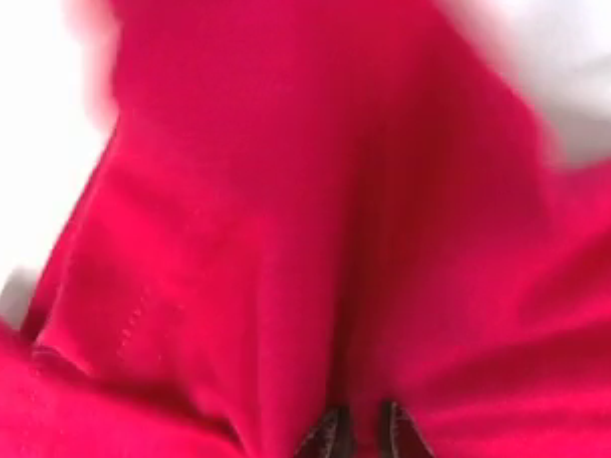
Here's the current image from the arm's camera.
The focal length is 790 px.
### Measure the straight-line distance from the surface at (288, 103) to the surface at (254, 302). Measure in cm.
Roughly 3.5 cm

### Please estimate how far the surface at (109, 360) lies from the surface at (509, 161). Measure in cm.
Roughly 8.2 cm

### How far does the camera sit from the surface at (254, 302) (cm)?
Roughly 14.2 cm

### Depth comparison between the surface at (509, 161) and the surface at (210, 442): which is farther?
The surface at (210, 442)

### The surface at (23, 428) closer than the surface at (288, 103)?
No

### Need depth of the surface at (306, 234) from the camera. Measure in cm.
Roughly 13.8 cm

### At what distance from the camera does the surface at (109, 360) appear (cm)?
Roughly 15.0 cm

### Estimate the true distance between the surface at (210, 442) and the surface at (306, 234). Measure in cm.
Roughly 4.5 cm

